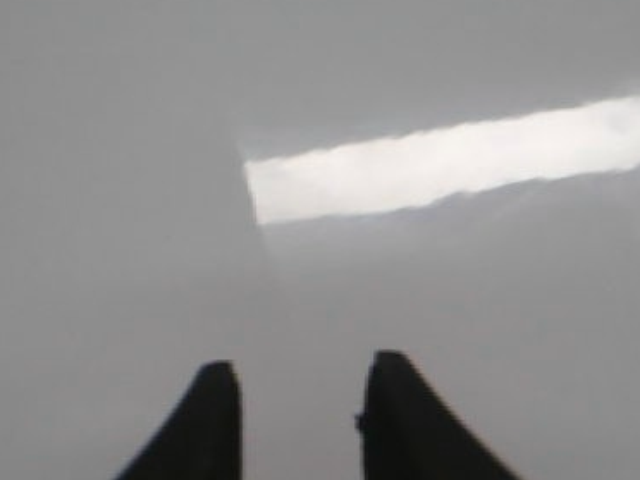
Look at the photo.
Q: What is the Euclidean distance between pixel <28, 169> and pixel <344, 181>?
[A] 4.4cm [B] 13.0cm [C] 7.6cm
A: B
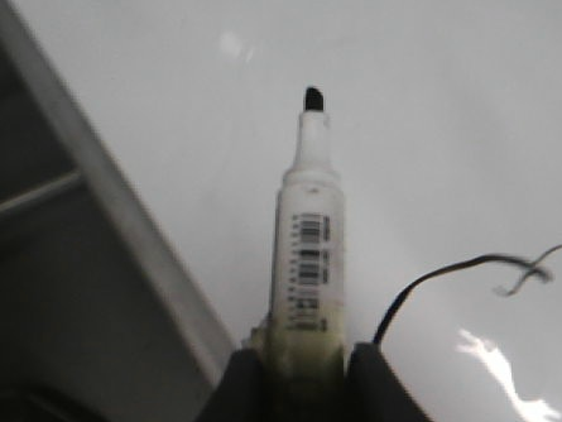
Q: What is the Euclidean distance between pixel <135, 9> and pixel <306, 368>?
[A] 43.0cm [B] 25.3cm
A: B
